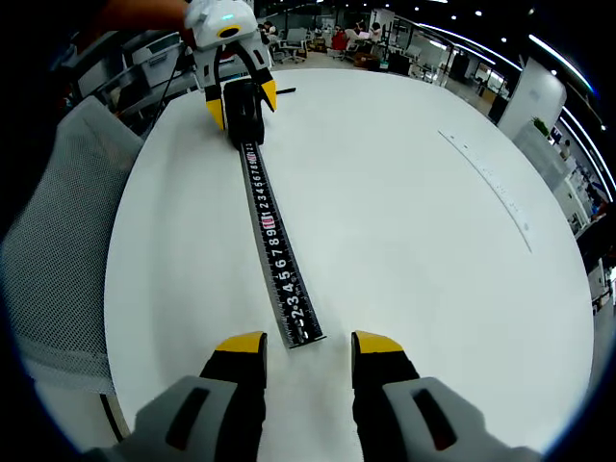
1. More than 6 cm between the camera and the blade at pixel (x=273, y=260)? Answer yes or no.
Yes
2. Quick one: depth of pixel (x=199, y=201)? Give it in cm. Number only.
19.5
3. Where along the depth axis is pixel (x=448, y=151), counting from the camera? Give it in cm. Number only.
27.7
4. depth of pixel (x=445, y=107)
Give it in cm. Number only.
43.1
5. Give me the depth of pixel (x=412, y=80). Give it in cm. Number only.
57.4
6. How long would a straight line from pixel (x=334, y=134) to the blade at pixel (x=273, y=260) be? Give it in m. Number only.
0.209
